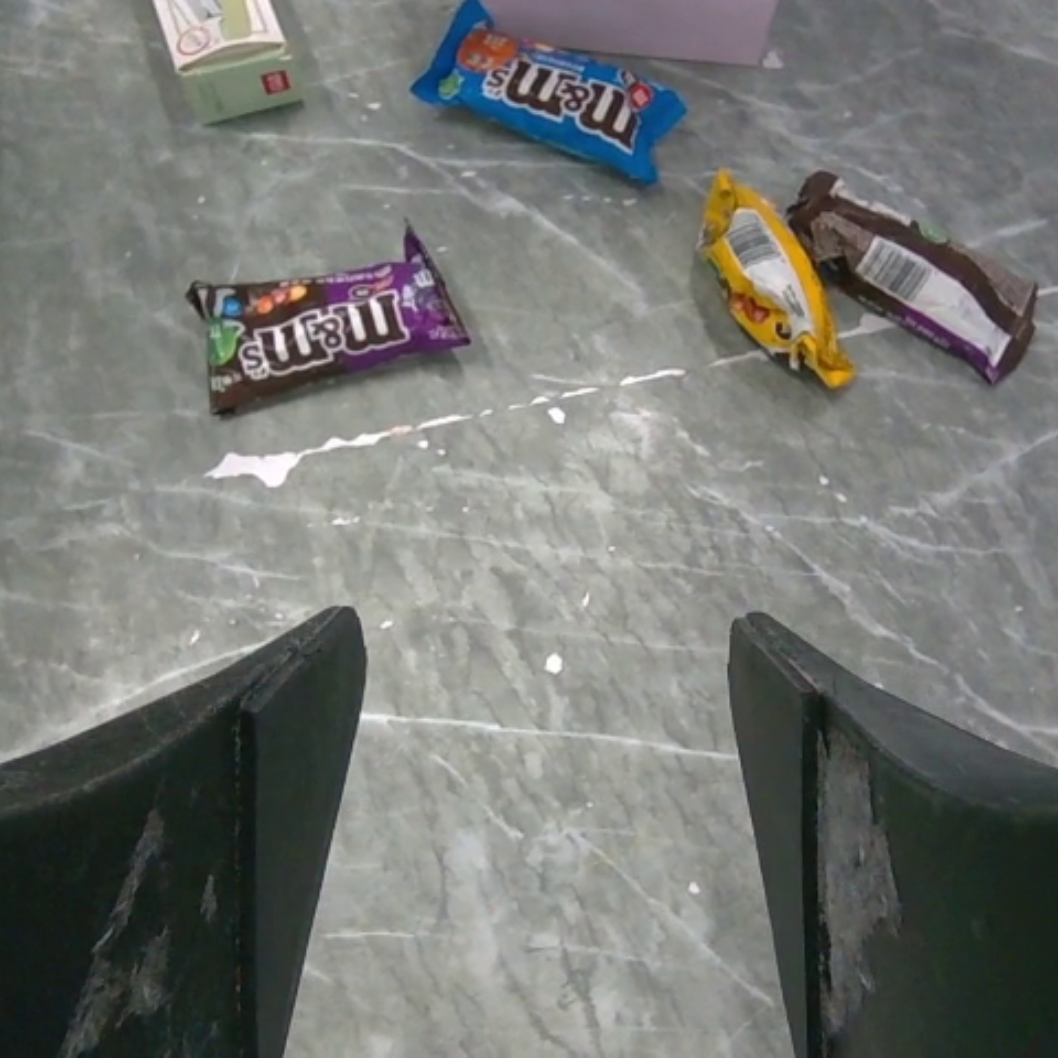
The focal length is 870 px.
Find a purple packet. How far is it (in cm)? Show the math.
Position in the image: (285, 336)
Edges: (209, 348), (443, 285)
Span in pixels = √((443 - 209)² + (348 - 285)²) = 242 px
Real span ≈ 10.4 cm
Distance = focal length · real span / span in pixels = 870 · 10.4 / 242 = 37.4 cm
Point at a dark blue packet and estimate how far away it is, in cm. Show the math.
Position in the image: (569, 100)
Edges: (441, 46), (655, 146)
Span in pixels = √((655 - 441)² + (146 - 46)²) = 236 px
Real span ≈ 12.1 cm
Distance = focal length · real span / span in pixels = 870 · 12.1 / 236 = 44.6 cm
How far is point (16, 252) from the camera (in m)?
0.402
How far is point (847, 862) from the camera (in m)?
0.090
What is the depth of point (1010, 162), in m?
0.465
